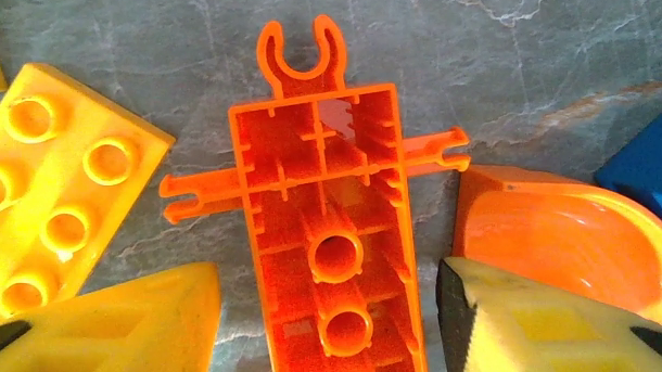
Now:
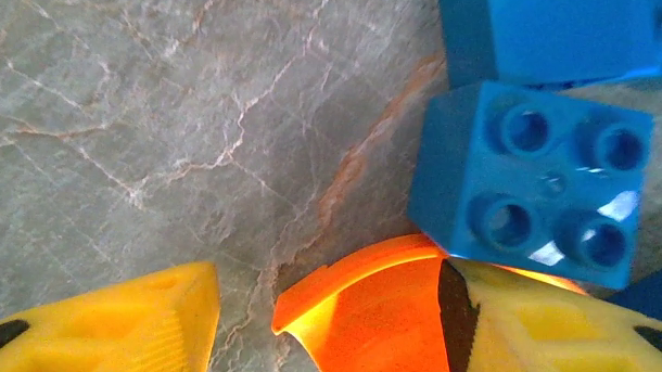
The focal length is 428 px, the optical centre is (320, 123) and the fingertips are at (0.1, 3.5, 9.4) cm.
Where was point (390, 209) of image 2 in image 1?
[585, 163]
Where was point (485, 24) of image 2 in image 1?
out of view
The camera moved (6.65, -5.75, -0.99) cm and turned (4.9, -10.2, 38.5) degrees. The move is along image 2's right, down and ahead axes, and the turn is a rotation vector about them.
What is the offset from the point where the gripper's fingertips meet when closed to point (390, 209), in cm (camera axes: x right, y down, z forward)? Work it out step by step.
Match in image 1: (585, 163)
Lens distortion: small
With the camera's turn undone = (585, 163) rotated by (-4.9, 10.2, -38.5) degrees = (670, -19)
Disparity in x = 670 - 390 = 280 px
Pixels from centre = 670 - 320 = 350 px
Depth = (focal length * move right - pixels from centre * move ahead) / disparity = (428 * 6.65 - 350 * (-0.99)) / 280 = (2846.2 - (-346.5)) / 280 = 3192.7 / 280 = 11.4 cm
Right of the camera = (x - centre x) * depth / focal length = (390 - 320) * 11.4 / 428 = 1.9 cm
Down from the camera = (y - centre y) * depth / focal length = (209 - 123) * 11.4 / 428 = 2.3 cm
Offset = (right, down, depth) - fingertips = (1.9, 2.3, 11.4) - (0.1, 3.5, 9.4) = (1.8, -1.2, 2.0) cm
Would the fingertips close on that exact spot? no
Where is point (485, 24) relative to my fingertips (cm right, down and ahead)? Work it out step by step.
Match in image 1: out of view, so can't triangulate
Estimated depth: about 8.5 cm
Right of the camera = (x - centre x) * depth / focal length = (485 - 320) * 8.5 / 428 = 3.3 cm
Down from the camera = (y - centre y) * depth / focal length = (24 - 123) * 8.5 / 428 = -2.0 cm
Offset = (right, down, depth) - fingertips = (3.3, -2.0, 8.5) - (0.1, 3.5, 9.4) = (3.2, -5.5, -0.9) cm
Would the fingertips close on that exact spot? no
